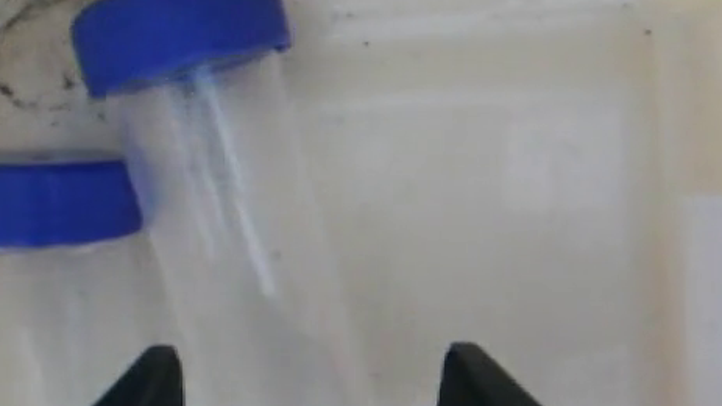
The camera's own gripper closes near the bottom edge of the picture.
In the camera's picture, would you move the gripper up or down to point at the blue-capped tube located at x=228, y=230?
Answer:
up
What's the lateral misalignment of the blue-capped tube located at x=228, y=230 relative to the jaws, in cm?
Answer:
1.6 left
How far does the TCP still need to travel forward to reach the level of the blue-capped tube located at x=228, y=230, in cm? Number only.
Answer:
3.7
